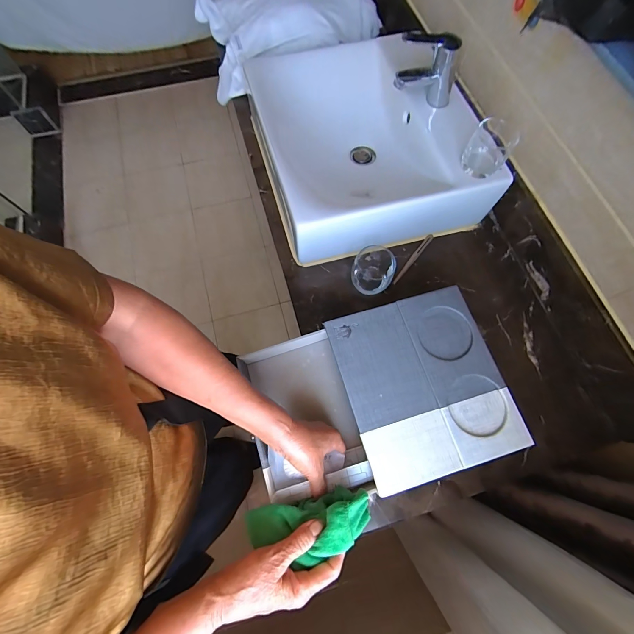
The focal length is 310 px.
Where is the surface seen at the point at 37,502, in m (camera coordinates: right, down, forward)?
(-0.156, 0.104, 0.172)

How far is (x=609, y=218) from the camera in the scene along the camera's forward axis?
50.3 centimetres

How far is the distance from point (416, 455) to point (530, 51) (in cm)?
75.6

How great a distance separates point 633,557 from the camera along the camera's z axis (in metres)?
0.403

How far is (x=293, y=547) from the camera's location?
0.337 m

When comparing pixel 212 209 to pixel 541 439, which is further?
pixel 212 209

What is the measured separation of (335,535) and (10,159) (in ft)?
6.917

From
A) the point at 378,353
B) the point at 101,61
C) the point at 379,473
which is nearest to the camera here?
the point at 379,473

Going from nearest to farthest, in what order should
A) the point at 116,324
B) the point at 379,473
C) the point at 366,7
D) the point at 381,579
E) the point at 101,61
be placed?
the point at 116,324, the point at 379,473, the point at 381,579, the point at 366,7, the point at 101,61

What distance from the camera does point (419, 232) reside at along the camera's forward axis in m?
0.667

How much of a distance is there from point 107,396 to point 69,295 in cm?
8.5

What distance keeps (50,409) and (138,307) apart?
5.42 inches

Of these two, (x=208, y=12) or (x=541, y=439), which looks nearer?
(x=541, y=439)

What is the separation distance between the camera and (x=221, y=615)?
301mm

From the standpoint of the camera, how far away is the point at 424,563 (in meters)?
0.685

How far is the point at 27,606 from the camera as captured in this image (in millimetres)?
169

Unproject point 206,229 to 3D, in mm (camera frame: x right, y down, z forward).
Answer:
(-537, -426, 1496)

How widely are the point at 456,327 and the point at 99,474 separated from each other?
46.3cm

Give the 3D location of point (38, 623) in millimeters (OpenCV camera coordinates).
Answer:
(-153, 168, 169)

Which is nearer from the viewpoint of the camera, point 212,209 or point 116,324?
point 116,324

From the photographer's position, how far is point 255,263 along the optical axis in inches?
54.52

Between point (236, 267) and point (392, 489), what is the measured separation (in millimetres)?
1179

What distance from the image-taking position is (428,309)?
1.593ft
